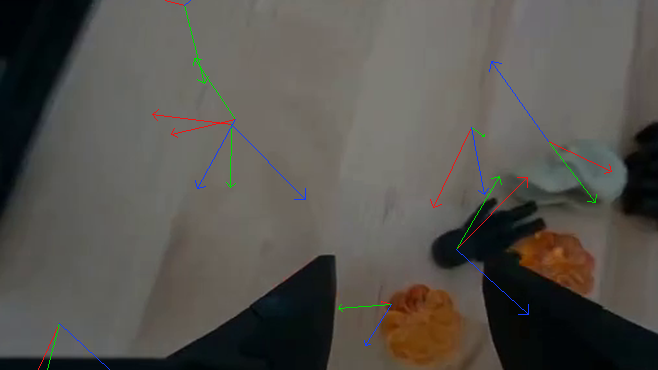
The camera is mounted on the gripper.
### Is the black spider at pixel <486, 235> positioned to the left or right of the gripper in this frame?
right

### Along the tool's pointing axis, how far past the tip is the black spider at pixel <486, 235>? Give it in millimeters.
20

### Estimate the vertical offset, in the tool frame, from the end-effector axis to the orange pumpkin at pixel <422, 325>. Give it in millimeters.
down: 21

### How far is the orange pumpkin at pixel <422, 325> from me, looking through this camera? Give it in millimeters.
122

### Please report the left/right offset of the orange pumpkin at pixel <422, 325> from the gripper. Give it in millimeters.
right: 6

